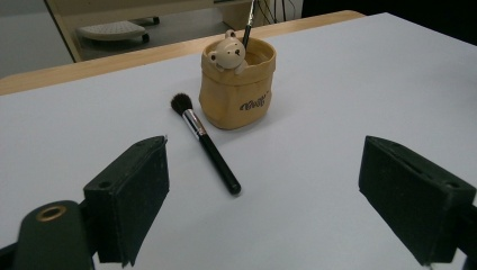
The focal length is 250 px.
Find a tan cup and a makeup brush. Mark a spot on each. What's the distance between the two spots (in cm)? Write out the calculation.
Tan cup: at (235, 95), depth ≈ 24.6 cm
Makeup brush: at (181, 102), depth ≈ 28.8 cm
Offset across the image ≈ 6.4 cm
Depth offset = 28.8 - 24.6 = 4.2 cm
Distance = √(offset across the image² + depth offset²) = √(6.4² + 4.2²) = 7.7 cm
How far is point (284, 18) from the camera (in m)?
1.842
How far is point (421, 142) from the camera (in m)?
0.279
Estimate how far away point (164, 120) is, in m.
0.286
